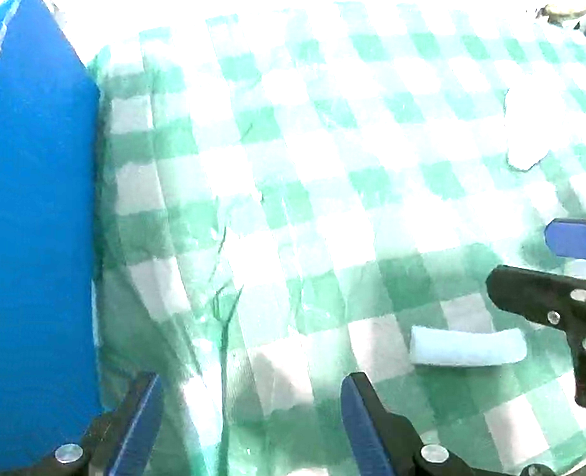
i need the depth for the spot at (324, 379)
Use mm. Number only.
183
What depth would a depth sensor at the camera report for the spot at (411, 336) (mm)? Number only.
193
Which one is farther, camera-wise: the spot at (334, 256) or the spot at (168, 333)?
spot at (334, 256)
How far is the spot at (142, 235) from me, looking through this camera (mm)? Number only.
203
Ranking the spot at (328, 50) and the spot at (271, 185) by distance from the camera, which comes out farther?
spot at (328, 50)
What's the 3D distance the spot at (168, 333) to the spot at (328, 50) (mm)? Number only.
254
